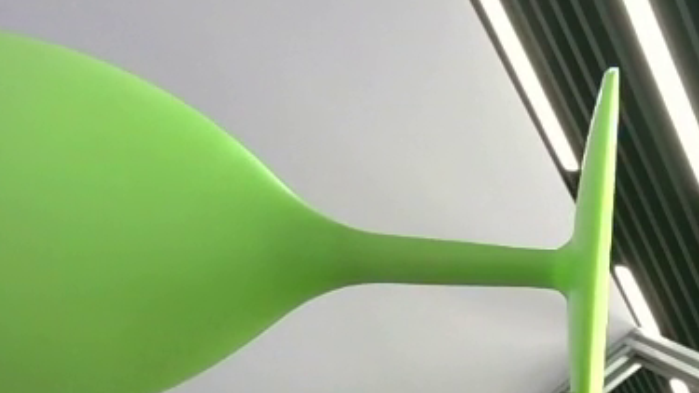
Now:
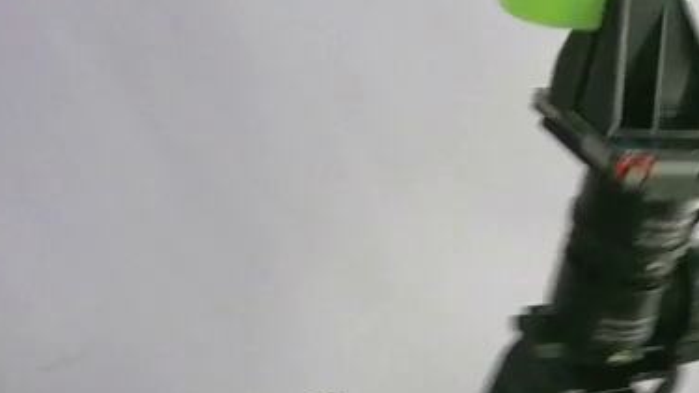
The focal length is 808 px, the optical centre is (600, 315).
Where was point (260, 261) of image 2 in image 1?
out of view
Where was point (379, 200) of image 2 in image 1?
hidden
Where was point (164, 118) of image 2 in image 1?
out of view
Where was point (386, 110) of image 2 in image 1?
hidden
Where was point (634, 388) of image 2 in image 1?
moved
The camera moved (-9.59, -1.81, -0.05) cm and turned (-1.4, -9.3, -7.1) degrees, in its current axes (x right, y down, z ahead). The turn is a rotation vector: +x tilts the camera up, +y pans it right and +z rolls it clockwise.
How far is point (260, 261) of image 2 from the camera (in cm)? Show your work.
In image 1: out of view, so can't triangulate
Estimated depth ~ 71.6 cm
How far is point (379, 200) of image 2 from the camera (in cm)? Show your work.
In image 1: hidden, so can't triangulate
Estimated depth ~ 73.5 cm
